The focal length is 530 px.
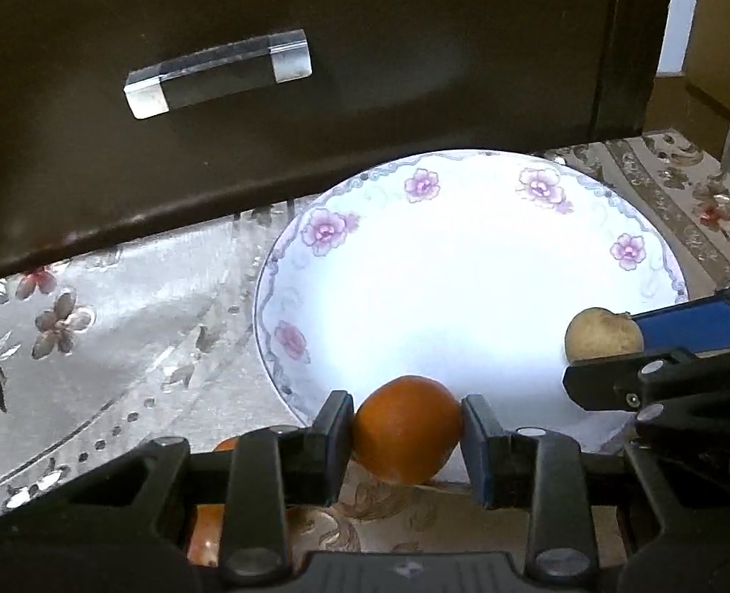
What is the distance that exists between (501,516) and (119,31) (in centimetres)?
26.4

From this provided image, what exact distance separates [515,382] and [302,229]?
0.388 ft

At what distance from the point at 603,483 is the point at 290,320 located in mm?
152

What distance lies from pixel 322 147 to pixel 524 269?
0.418 feet

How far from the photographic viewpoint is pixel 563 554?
0.060m

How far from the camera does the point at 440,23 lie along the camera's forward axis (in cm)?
24.1

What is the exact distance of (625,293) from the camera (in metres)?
0.214

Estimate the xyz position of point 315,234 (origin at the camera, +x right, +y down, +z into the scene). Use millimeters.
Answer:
(-24, -29, 247)

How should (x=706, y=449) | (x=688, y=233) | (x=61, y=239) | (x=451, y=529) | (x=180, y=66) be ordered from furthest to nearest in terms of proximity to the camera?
1. (x=61, y=239)
2. (x=688, y=233)
3. (x=180, y=66)
4. (x=451, y=529)
5. (x=706, y=449)

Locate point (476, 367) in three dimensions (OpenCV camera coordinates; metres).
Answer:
(0.045, 0.029, 0.211)

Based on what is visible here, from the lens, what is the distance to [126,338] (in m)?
0.247

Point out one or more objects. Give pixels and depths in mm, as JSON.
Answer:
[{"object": "orange fruit", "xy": [406, 428], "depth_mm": 134}]

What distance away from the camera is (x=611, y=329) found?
164 mm

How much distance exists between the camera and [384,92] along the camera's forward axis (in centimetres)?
26.4

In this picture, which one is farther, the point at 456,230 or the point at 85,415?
the point at 456,230

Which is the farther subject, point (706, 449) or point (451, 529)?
point (451, 529)

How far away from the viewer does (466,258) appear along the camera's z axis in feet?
0.818

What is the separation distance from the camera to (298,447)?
11.3 centimetres
